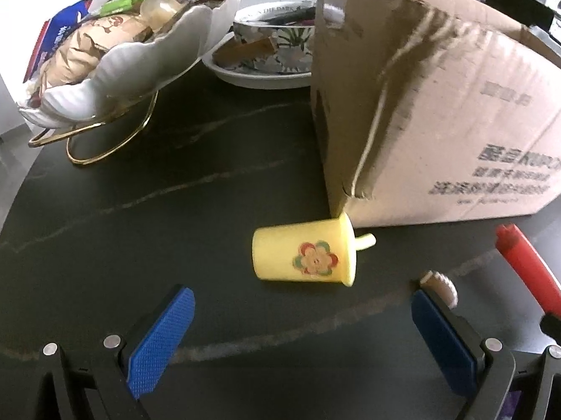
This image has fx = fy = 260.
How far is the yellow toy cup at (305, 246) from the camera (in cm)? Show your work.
True size ~ 5.8 cm
Edges: (252, 242), (357, 250)
Size in pixels = sqrt((357 - 252)**2 + (250 - 242)**2) = 105 px
Depth = focal length * true size / size in pixels = 260 * 5.8 / 105 = 14.4 cm
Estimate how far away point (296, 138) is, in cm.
23.2
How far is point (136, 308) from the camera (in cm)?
14.6
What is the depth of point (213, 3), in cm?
14.5
